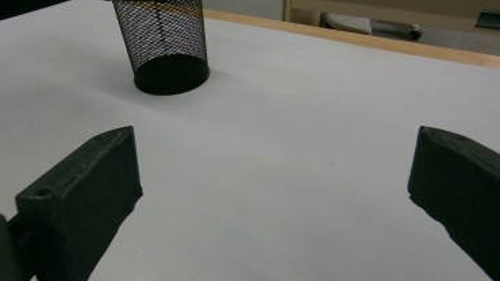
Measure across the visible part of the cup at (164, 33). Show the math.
Real size ≈ 7.5 cm
Endpoints: (123, 36), (204, 31)
Size in the image = √((204 - 123)² + (36 - 31)²) = 81 px
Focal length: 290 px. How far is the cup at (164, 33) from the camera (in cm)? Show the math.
Depth = focal length · real size / size in the image = 290 · 7.5 / 81 = 26.9 cm
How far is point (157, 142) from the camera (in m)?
0.24
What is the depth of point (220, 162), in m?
0.22
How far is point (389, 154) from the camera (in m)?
0.22
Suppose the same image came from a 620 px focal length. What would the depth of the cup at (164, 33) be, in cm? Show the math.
Depth = focal length · real size / size in the image = 620 · 7.5 / 81 = 57.4 cm
